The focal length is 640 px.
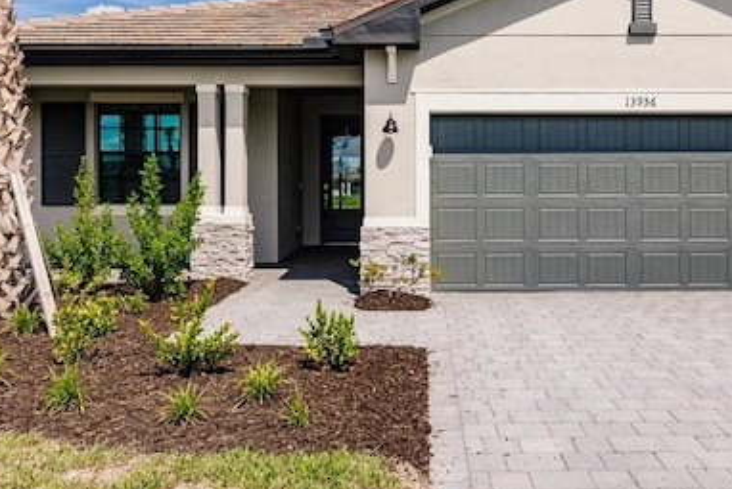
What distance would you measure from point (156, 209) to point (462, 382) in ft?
19.1

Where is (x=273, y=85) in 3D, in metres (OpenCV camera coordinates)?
(-1.58, -2.76, 11.18)

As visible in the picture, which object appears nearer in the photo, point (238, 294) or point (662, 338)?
point (662, 338)

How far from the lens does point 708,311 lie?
837 cm

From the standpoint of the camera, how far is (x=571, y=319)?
814 centimetres

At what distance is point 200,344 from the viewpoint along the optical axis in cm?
572

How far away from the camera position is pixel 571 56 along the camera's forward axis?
30.9 feet

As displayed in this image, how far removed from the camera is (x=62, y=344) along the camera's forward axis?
612 centimetres

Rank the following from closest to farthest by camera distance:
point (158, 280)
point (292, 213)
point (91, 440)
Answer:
point (91, 440) → point (158, 280) → point (292, 213)

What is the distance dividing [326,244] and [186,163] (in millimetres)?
4188

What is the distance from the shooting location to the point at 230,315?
28.7ft

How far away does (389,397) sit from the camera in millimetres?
5310

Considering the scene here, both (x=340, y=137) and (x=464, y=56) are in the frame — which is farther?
(x=340, y=137)

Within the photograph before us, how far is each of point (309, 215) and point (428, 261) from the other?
6.27 meters

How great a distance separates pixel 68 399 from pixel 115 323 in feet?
8.24

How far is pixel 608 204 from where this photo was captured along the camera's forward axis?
9.67 meters

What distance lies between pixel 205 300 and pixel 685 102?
7.52m

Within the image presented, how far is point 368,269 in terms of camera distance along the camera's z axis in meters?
9.69

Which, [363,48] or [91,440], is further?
[363,48]

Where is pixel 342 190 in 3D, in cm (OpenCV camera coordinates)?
(-54, -132, 1566)

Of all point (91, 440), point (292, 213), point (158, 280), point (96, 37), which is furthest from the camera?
point (292, 213)

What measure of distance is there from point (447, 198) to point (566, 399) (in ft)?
16.4

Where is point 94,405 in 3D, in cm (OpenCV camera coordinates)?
(-204, 121, 522)
